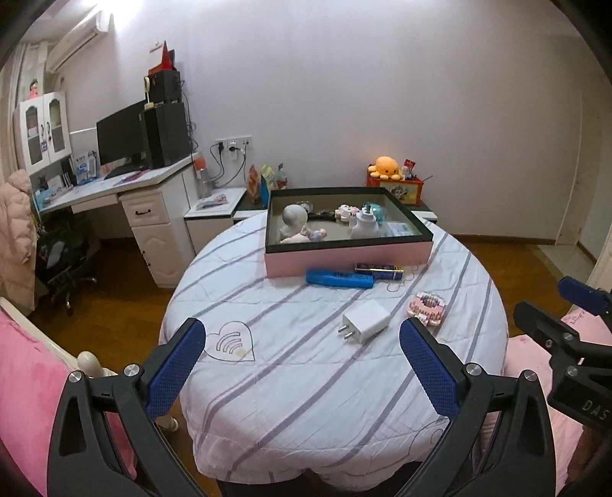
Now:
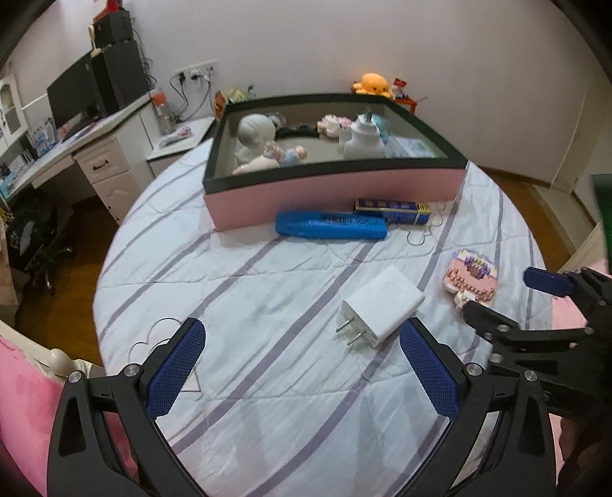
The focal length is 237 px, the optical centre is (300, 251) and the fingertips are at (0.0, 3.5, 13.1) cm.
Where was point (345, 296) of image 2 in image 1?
[345, 316]
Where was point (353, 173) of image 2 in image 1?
[355, 247]
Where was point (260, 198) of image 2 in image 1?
[297, 260]
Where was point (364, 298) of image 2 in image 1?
[355, 314]
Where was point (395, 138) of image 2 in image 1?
[387, 223]
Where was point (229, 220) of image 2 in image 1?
[276, 271]
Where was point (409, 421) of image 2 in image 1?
[382, 384]
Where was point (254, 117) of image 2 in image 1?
[294, 206]
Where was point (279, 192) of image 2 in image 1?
[309, 257]
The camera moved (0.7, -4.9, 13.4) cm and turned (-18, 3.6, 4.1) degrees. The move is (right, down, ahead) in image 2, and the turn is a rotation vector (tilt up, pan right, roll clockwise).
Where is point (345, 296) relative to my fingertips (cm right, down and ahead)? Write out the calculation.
Match in image 1: (345, 316)
Lens distortion: small
Corrected for the turn = (345, 316) rotated by (18, -3.6, -4.1) degrees = (330, 237)
Disparity in y = 237 − 296 = -59 px
Pixels from centre = 237 − 251 = -14 px
Depth = (focal length × move down − pixels from centre × move ahead) / disparity = (237 × (-4.9) − (-14) × 13.4) / (-59) = (-1161.3 − (-187.6)) / (-59) = -973.7 / (-59) = 16.5 cm
Right of the camera ≈ 3.3 cm
Down from the camera ≈ 3.2 cm
Offset = (right, down, depth) − fingertips = (3.3, 3.2, 16.5) − (0.0, 3.5, 13.1) = (3.3, -0.3, 3.4) cm
Would closing now pinch that exact spot? no
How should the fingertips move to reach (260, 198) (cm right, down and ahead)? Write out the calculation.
Match in image 1: (297, 260)
Lens distortion: too large to triangulate
Estimated depth ≈ 20.0 cm
Right of the camera = (x − centre x) × depth / focal length = (260 − 300) × 20.0 / 237 = -3.4 cm
Down from the camera = (y − centre y) × depth / focal length = (198 − 251) × 20.0 / 237 = -4.5 cm
Offset = (right, down, depth) − fingertips = (-3.4, -4.5, 20.0) − (0.0, 3.5, 13.1) = (-3.4, -8.0, 6.9) cm
Would closing now pinch that exact spot? no
